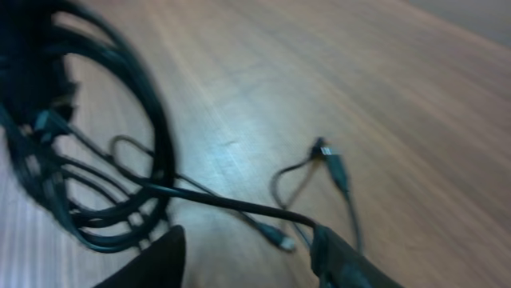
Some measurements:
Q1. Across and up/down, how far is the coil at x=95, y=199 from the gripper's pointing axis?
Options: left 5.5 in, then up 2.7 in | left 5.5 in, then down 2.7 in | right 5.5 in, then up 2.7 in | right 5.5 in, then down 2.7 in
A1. left 5.5 in, then down 2.7 in

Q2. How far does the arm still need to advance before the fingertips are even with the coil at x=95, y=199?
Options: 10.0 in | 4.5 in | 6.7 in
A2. 4.5 in

